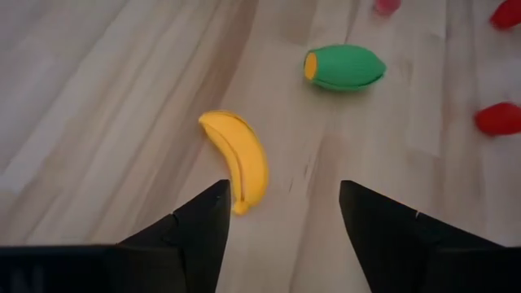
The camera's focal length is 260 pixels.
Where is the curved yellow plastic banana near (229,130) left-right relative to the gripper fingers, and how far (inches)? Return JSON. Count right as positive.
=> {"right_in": -1.5}
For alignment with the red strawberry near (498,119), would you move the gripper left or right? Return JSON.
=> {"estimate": "right"}
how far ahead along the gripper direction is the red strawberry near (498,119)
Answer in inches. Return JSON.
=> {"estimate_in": 7.7}
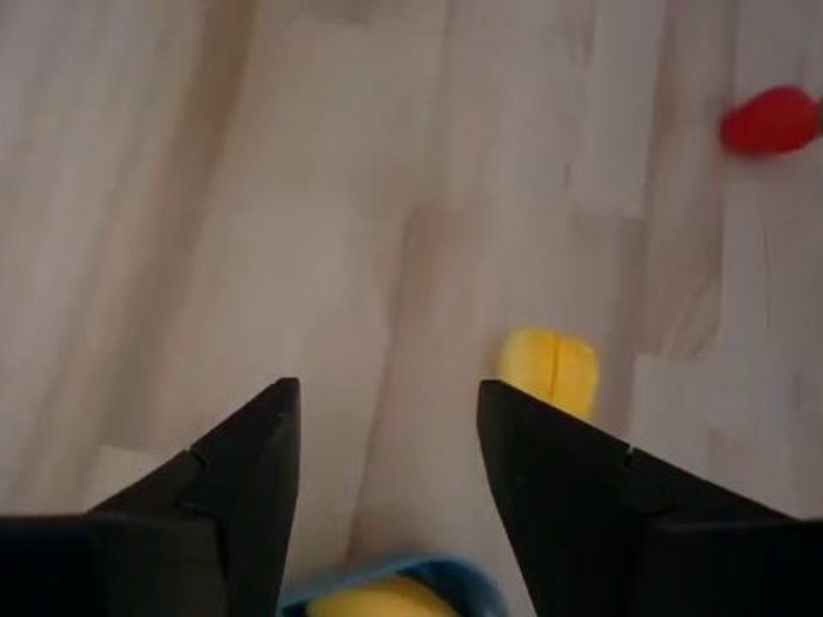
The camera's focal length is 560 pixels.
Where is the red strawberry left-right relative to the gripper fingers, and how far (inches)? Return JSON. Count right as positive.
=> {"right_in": 9.5}
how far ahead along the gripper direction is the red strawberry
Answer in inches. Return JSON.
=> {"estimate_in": 9.2}
